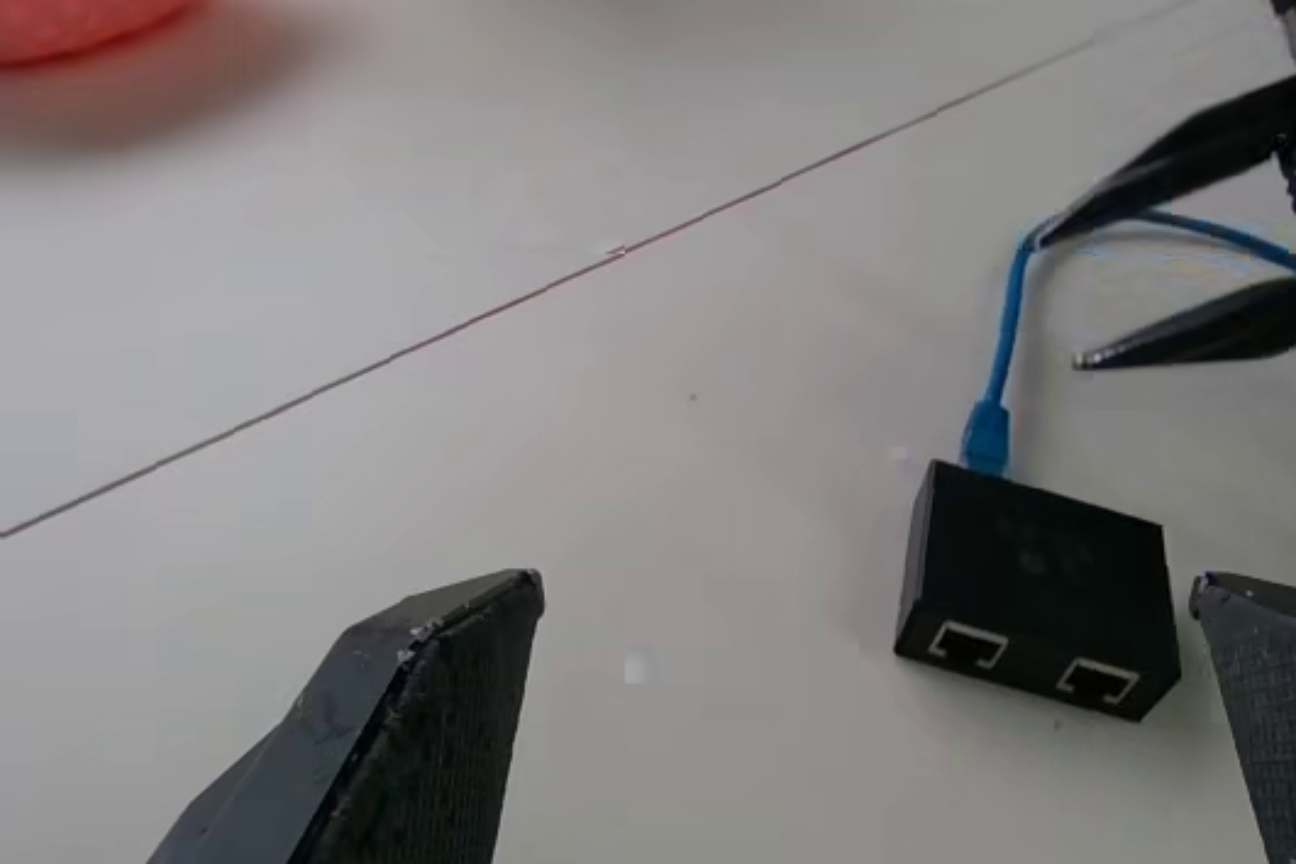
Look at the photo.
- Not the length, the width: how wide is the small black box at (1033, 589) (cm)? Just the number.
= 5.7
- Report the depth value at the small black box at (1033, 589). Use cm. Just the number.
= 19.5
